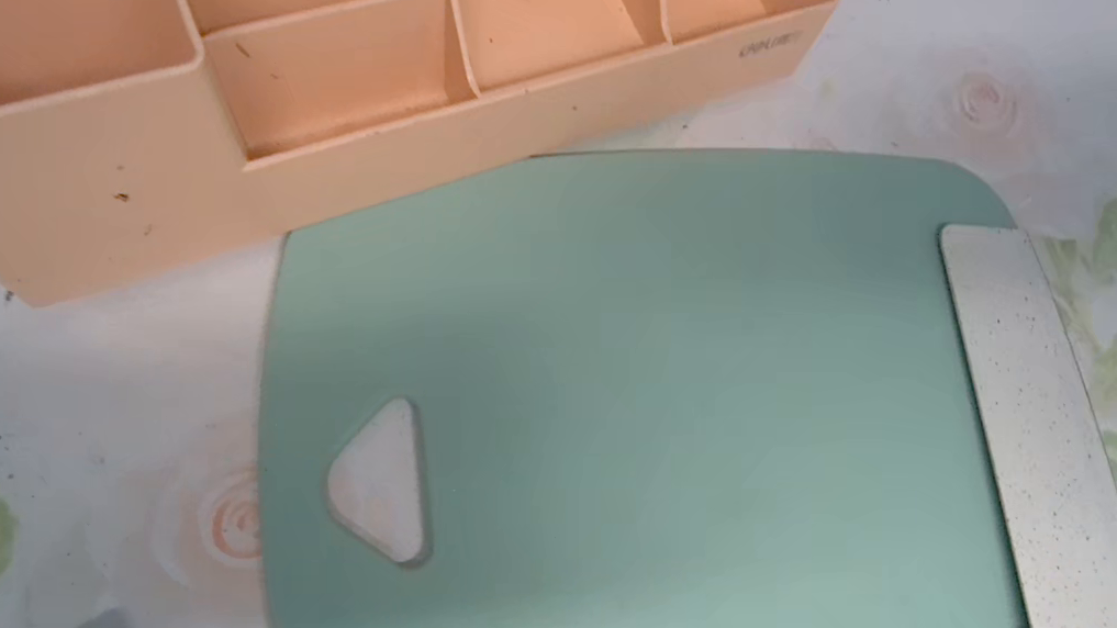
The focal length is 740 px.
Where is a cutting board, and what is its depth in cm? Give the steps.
Position in the image: (697, 620)
Edge pixels: (263, 523), (992, 480)
Size in pixels = √((992 - 263)² + (523 - 480)²) = 730 px
True size ≈ 28.9 cm
Depth = focal length · true size / size in pixels = 740 · 28.9 / 730 = 29.3 cm
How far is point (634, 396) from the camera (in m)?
0.29
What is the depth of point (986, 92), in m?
0.38
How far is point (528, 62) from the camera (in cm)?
28.6
